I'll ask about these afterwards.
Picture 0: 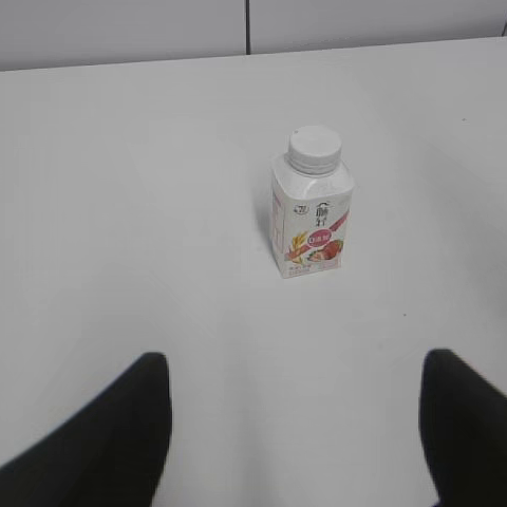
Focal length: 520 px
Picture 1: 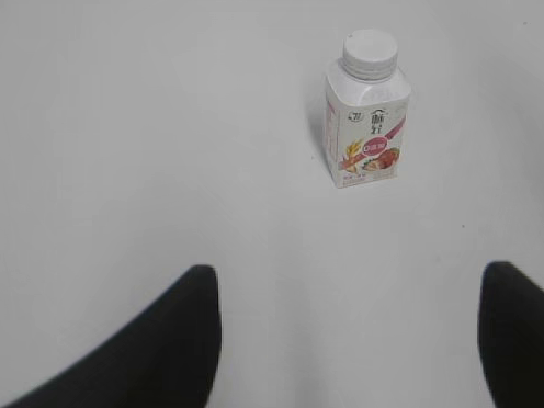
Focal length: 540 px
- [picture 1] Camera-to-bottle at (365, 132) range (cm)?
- Roughly 36.3 centimeters.
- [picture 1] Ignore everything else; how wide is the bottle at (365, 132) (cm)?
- Best guess: 5.7 centimeters.
